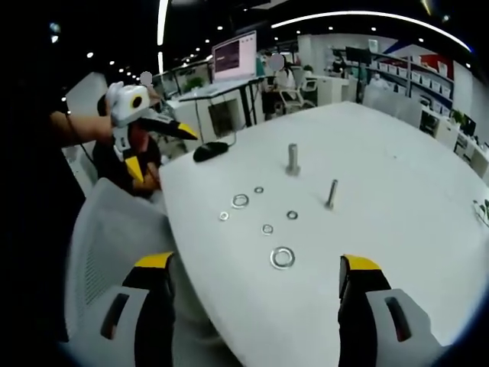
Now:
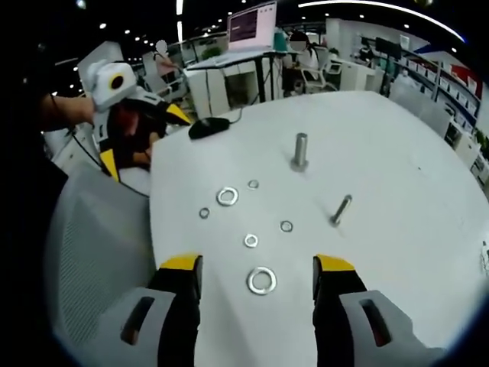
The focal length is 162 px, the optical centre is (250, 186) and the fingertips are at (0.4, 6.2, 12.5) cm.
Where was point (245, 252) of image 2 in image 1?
[264, 239]
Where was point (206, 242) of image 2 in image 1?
[229, 238]
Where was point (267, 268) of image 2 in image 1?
[285, 248]
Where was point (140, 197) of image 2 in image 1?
[158, 214]
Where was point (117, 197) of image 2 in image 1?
[137, 213]
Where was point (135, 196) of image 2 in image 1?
[154, 213]
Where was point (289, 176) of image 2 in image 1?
[286, 180]
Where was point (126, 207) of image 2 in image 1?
[146, 222]
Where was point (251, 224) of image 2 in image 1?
[264, 218]
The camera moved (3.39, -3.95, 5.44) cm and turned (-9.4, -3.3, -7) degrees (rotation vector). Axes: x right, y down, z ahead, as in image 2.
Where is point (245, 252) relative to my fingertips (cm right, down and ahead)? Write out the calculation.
Same point in image 1: (264, 239)
Lens distortion: small
Without the rotation = (264, 239) rotated by (9.4, 3.3, 7) degrees = (268, 213)
Shift in y = 213 - 252 = -39 px
Pixels from centre = 213 - 186 = 27 px
Depth = (focal length · move down - pixels from centre · move ahead) / shift = (162 · (-3.95) - 27 · 5.44) / (-39) = (-639.9 - 146.88) / (-39) = -786.78 / (-39) = 20.2 cm
Right of the camera ≈ -0.7 cm
Down from the camera ≈ 8.7 cm
From the fingertips = (right, down, depth) - fingertips = (-0.7, 8.7, 20.2) - (0.4, 6.2, 12.5) = (-1.1, 2.5, 7.7) cm
Between the fingers? no
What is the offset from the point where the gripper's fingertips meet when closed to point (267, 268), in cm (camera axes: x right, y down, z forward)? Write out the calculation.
Same point in image 1: (285, 248)
Lens distortion: too large to triangulate
Depth by eye ≈ 17.7 cm
Right of the camera ≈ 2.1 cm
Down from the camera ≈ 9.9 cm
From the fingertips = (right, down, depth) - fingertips = (2.1, 9.9, 17.7) - (0.4, 6.2, 12.5) = (1.7, 3.7, 5.2) cm
Between the fingers? no
